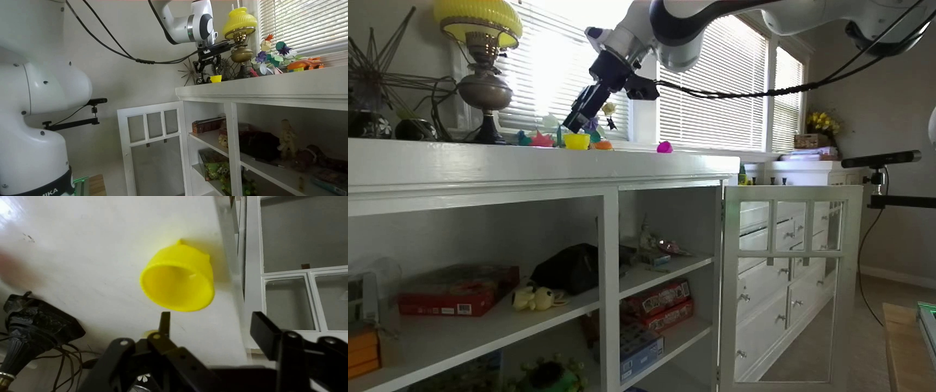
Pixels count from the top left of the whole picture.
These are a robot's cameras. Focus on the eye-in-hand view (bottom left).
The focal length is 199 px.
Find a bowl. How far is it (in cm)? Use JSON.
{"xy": [176, 280], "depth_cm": 17.9}
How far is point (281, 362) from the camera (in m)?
0.09
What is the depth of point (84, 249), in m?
0.19
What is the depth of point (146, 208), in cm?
14.0
